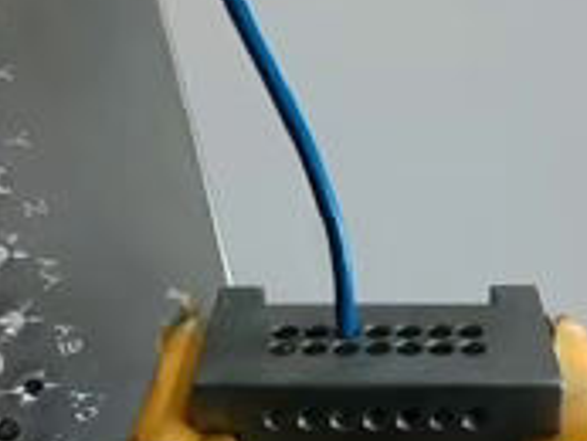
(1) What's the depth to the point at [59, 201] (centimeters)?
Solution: Maybe 30.6 centimeters.
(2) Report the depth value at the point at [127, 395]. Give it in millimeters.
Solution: Somewhere near 308 millimeters.
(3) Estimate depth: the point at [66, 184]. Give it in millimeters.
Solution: The depth is 307 millimeters.
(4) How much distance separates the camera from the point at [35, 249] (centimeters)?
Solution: About 30.4 centimeters from the camera.
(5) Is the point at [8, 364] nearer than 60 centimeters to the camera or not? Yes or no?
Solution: Yes.
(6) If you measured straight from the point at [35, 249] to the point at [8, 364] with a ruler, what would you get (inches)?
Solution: roughly 1.3 inches
